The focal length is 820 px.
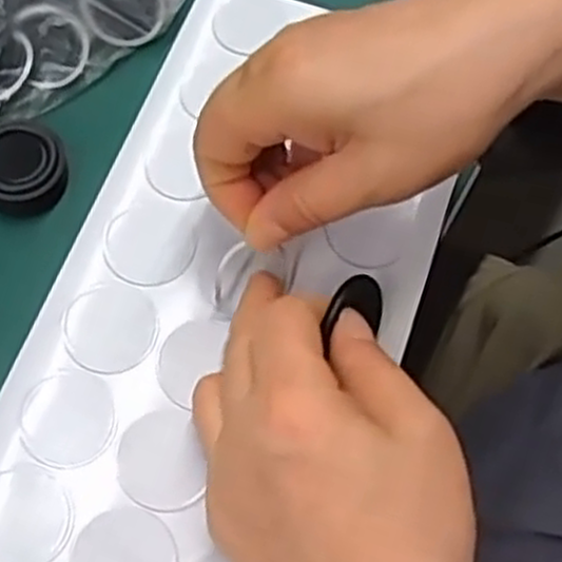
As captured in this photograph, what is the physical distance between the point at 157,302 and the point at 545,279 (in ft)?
0.919

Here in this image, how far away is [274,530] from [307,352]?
2.22 inches

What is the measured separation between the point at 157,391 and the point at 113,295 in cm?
4.5

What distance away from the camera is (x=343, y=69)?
267 mm

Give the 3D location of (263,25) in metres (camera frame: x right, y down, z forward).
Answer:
(-0.011, -0.120, 0.399)

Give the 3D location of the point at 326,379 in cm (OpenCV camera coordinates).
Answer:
(1.3, 3.0, 25.6)

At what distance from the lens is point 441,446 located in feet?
0.838

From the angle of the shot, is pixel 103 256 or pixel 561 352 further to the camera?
pixel 561 352

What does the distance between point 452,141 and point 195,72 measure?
148 mm

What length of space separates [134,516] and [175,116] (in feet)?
0.577

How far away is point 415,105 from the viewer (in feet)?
0.876

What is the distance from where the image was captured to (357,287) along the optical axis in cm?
31.1

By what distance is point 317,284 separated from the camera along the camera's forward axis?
0.353m

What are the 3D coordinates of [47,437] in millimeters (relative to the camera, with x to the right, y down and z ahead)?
(-89, 60, 301)

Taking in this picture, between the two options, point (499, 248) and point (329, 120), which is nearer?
point (329, 120)

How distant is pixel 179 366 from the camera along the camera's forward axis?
12.80 inches

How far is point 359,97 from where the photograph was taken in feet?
0.868

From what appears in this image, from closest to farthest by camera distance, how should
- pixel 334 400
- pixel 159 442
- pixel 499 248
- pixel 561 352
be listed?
pixel 334 400, pixel 159 442, pixel 561 352, pixel 499 248

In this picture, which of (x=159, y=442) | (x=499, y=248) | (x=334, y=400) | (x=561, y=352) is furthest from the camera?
(x=499, y=248)

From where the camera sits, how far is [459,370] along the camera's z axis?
1.730 feet

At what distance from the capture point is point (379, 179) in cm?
27.6

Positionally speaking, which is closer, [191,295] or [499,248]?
[191,295]

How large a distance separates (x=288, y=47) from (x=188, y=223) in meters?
0.100
